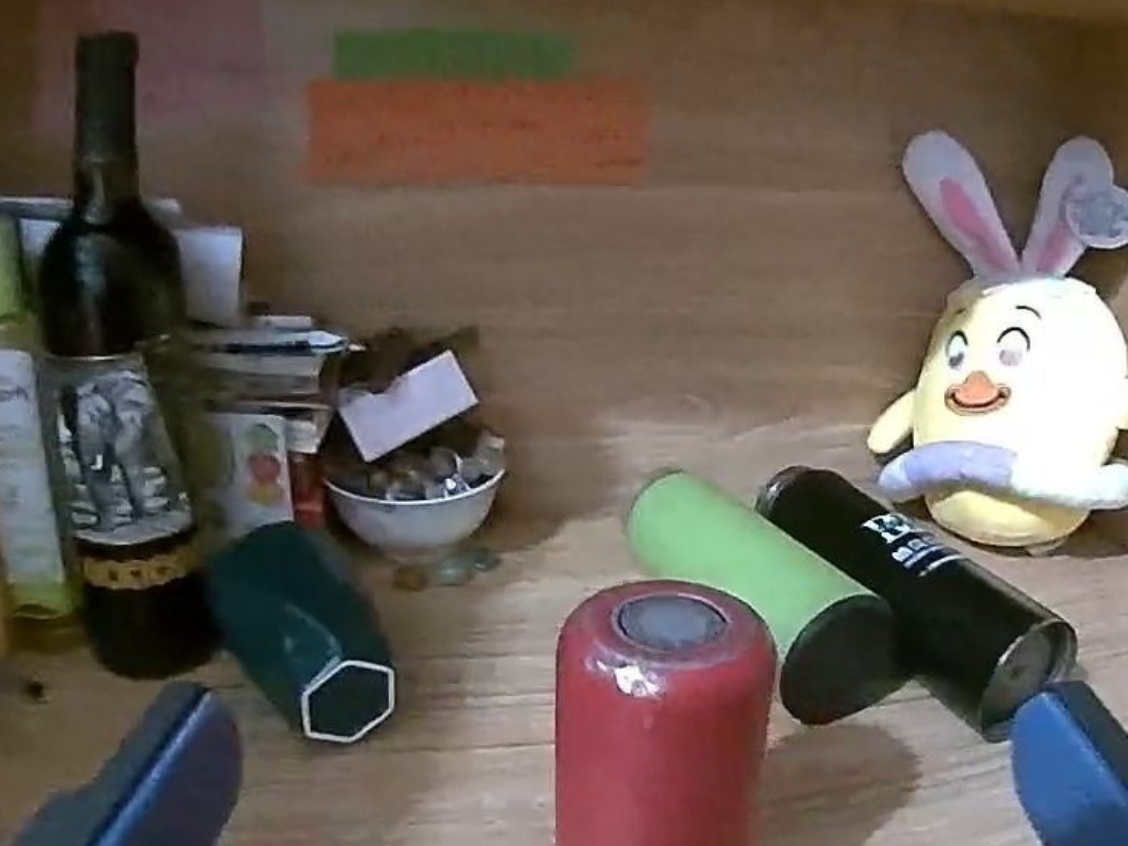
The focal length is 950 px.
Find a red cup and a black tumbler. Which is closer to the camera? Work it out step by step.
Red cup: at (668, 667), depth ≈ 23.3 cm
Black tumbler: at (981, 647), depth ≈ 38.9 cm
Depths: 23.3 < 38.9
Closer to the camera: red cup
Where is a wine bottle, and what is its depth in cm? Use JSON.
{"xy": [106, 288], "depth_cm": 35.1}
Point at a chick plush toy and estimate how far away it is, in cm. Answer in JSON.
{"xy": [1015, 412], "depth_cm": 53.9}
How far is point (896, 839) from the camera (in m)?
0.340
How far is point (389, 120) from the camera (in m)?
0.534
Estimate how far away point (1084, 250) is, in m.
0.622
